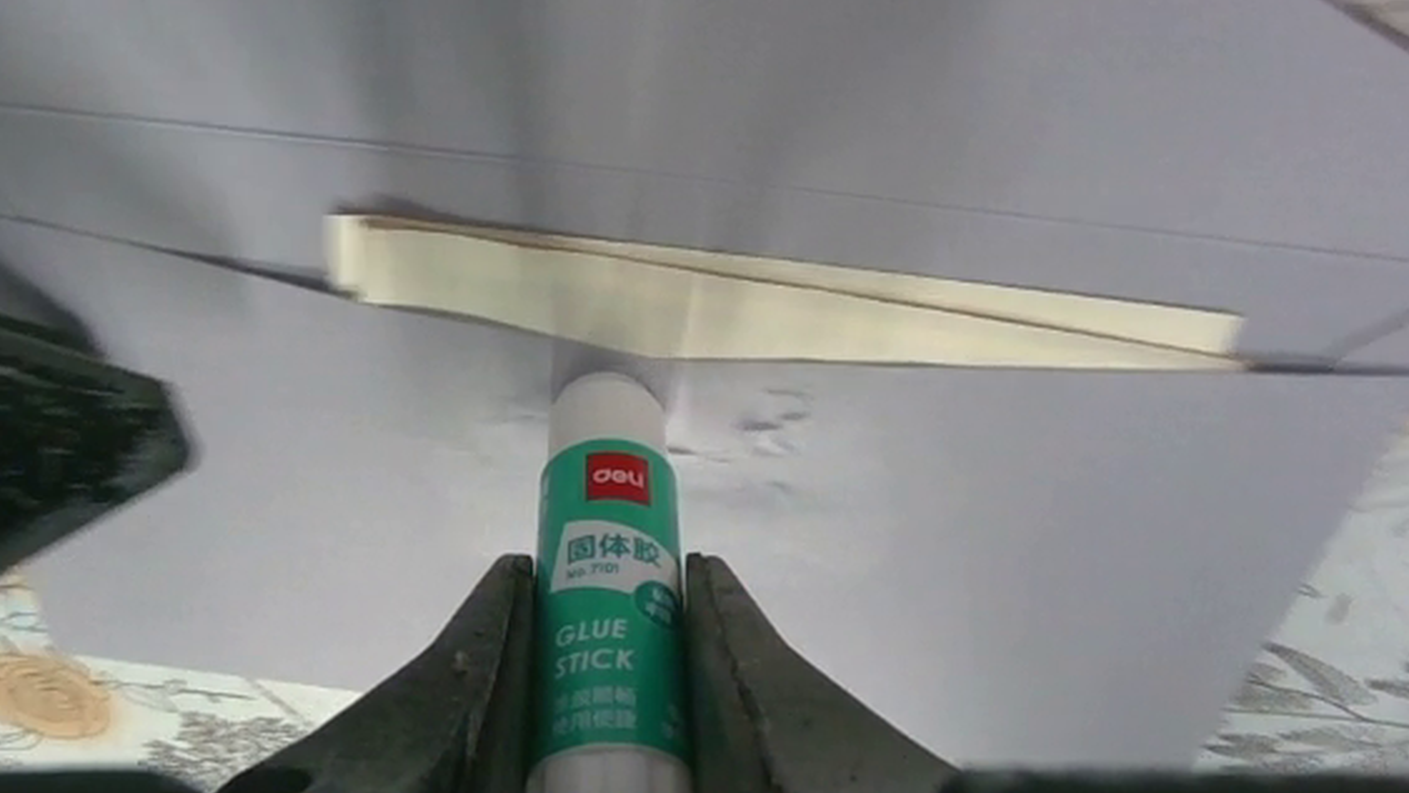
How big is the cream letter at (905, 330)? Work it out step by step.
Actual size: about 13.3 cm
Opposite edges: (328, 264), (1238, 368)
Apparent size = sqrt((1238 - 328)^2 + (368 - 264)^2) = 916 px
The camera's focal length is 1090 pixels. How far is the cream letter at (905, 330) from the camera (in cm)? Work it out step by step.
Depth = focal length * actual size / apparent size = 1090 * 13.3 / 916 = 15.8 cm
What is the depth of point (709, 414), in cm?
16.8
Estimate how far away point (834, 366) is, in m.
0.16
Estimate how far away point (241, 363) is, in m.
0.17
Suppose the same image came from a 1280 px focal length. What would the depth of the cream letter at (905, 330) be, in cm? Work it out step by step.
Depth = focal length * actual size / apparent size = 1280 * 13.3 / 916 = 18.6 cm
